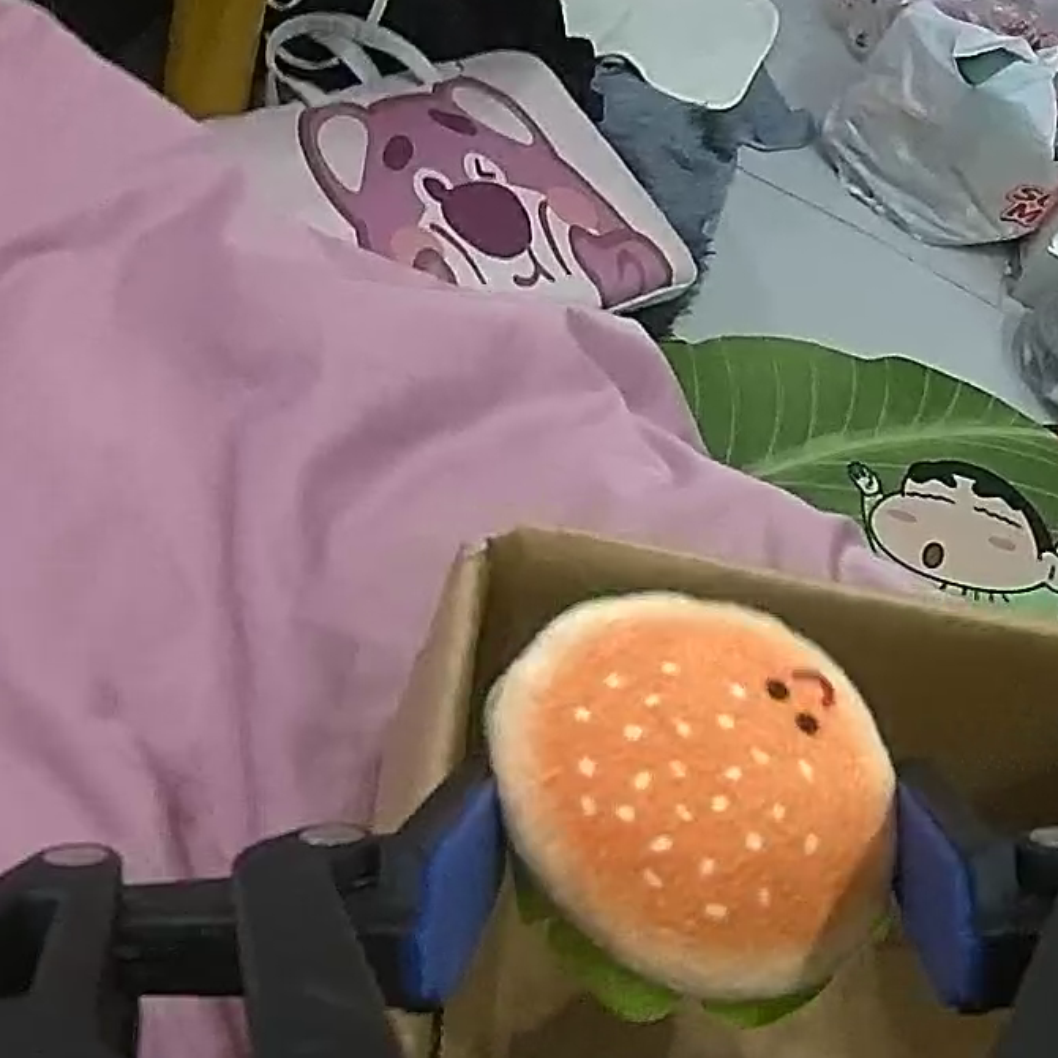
- Is the plush burger too wide relative to a 9 centimeters gripper opening? Answer yes or no.
- No.
- Relative to the cardboard box at pixel (1038,716), is the plush burger on the left or the right in the image?
- Left.
- depth check: moving the cardboard box at pixel (1038,716) to the plush burger, does it go closer to the camera or farther from it?
- Closer.
